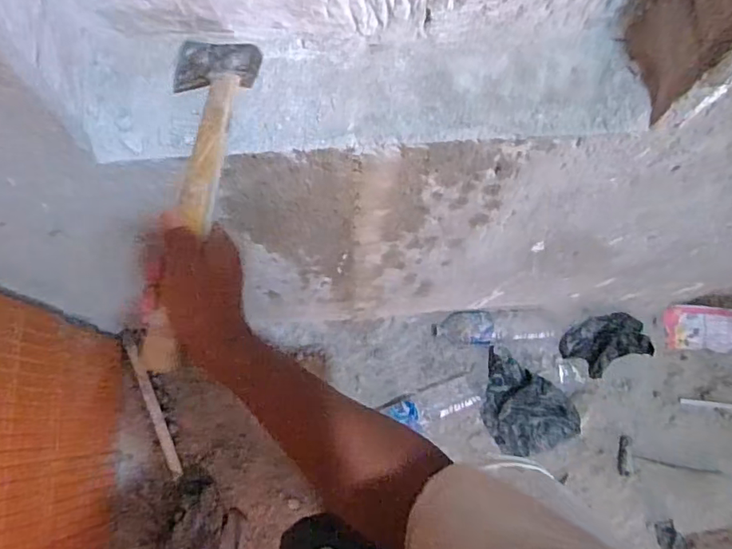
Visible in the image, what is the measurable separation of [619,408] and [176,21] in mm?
1332

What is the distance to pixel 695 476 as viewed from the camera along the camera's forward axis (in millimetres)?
1323

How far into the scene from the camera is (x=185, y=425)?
1316mm

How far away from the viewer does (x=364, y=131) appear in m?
0.512

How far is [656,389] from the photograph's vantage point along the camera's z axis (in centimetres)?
136.7

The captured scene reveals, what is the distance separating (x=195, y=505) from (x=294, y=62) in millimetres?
1095

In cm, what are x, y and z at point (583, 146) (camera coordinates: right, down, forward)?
(22.3, -13.1, 54.6)

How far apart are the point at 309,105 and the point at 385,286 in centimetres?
57.9

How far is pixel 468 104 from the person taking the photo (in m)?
0.518

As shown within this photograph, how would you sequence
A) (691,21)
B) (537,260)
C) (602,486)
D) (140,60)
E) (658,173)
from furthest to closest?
(602,486)
(537,260)
(658,173)
(140,60)
(691,21)

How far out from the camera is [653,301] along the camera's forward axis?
1319mm

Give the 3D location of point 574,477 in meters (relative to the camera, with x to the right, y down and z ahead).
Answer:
(0.500, 0.487, 1.281)

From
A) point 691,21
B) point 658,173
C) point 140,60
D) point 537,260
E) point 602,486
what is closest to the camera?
point 691,21

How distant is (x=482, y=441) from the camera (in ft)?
4.420

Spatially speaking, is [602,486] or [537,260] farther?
[602,486]

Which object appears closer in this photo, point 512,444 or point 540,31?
point 540,31

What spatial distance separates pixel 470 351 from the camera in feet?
4.581

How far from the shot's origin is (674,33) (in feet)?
1.555

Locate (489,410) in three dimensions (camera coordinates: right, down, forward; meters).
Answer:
(0.314, 0.345, 1.354)

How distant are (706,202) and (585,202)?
0.198 metres

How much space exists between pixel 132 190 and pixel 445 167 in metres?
0.332

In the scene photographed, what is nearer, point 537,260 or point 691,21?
point 691,21

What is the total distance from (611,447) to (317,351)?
30.21 inches
